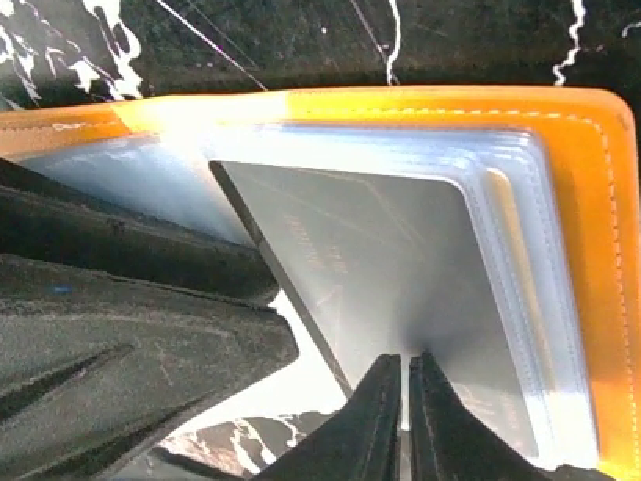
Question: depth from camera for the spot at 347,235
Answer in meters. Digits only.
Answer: 0.126

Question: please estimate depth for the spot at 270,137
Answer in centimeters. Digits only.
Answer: 11.9

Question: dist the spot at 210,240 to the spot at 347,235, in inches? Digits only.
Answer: 1.6

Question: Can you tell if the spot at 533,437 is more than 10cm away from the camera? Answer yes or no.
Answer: Yes.

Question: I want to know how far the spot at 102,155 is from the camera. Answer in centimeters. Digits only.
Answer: 14.9

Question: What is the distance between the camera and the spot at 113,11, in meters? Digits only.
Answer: 0.132

